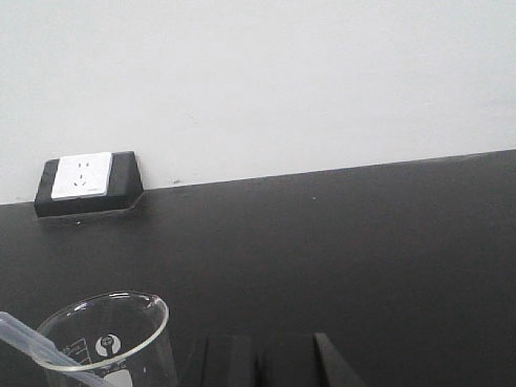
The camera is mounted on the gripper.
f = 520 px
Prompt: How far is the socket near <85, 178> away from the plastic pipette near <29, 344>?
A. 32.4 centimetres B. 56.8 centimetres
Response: B

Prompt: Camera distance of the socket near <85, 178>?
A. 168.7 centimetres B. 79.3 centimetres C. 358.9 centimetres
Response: B

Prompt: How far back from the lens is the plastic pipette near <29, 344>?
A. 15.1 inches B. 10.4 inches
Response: B

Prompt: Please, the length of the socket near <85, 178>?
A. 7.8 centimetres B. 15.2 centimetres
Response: B

